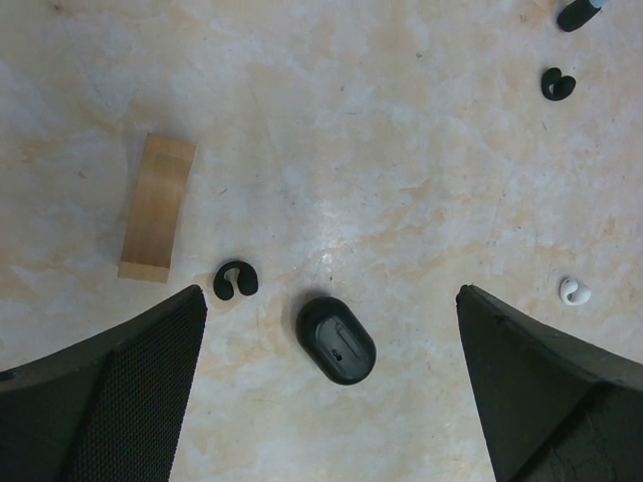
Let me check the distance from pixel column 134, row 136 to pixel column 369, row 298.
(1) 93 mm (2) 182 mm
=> 2
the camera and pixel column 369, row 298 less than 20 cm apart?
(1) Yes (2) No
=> 2
